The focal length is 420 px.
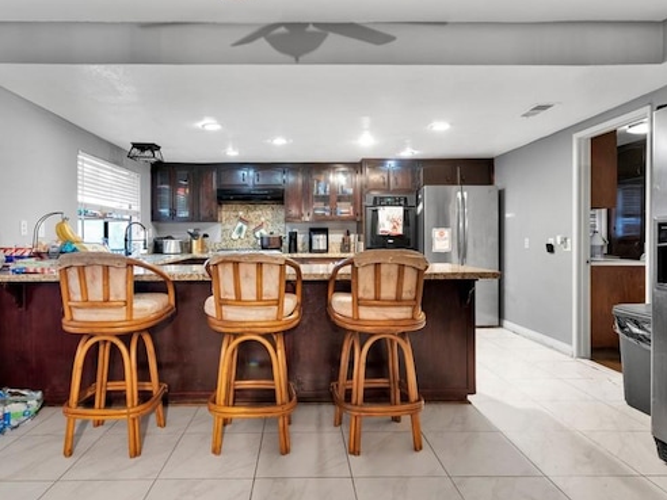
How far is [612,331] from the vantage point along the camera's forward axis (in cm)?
412

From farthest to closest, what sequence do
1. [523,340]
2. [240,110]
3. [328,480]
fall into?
[523,340]
[240,110]
[328,480]

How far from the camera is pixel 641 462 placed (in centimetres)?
201

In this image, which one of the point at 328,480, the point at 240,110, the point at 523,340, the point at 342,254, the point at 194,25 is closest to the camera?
the point at 328,480

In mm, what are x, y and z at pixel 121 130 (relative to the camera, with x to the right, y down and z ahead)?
(-2045, -1145, 3955)

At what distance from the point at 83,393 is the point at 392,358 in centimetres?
179

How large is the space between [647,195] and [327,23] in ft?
8.94

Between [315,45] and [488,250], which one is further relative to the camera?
[488,250]

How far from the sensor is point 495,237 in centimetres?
516

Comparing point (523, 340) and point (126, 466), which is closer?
point (126, 466)

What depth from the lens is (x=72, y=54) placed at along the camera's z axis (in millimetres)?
2478

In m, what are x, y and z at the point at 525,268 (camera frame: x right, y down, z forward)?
(2.10, 0.21, 4.71)

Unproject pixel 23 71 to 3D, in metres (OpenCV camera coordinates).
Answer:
(-1.94, -1.12, 2.56)

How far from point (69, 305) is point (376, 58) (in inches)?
86.2

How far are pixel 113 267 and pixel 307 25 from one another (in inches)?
69.9

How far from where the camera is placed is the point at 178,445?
2074 millimetres

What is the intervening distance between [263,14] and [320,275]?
1.54 metres

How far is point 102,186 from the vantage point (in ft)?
14.0

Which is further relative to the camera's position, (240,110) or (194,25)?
(240,110)

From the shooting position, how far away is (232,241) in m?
5.88

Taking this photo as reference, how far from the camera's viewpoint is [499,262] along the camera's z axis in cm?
524

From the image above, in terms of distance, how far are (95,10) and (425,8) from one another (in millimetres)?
1873

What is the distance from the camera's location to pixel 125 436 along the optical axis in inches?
85.1
